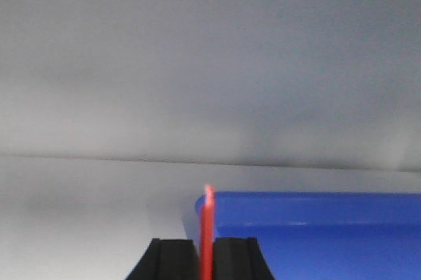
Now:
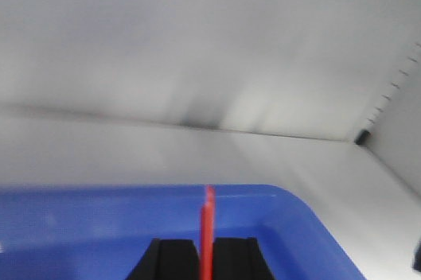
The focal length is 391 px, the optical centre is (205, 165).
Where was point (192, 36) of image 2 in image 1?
[349, 107]
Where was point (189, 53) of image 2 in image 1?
[348, 119]
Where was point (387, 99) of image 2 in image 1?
out of view
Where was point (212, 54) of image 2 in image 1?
[364, 117]
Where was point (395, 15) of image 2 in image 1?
out of view
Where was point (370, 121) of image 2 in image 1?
out of view
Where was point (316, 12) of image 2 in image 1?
out of view
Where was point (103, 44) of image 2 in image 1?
[292, 122]
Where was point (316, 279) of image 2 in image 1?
out of view
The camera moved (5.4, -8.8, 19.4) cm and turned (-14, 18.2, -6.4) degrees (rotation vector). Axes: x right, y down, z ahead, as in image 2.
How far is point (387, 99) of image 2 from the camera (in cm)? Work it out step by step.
Same point in image 1: out of view, so can't triangulate
Depth by eye ≈ 57.9 cm
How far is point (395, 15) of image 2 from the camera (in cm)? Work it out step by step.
Same point in image 1: out of view, so can't triangulate
Depth by eye ≈ 48.8 cm
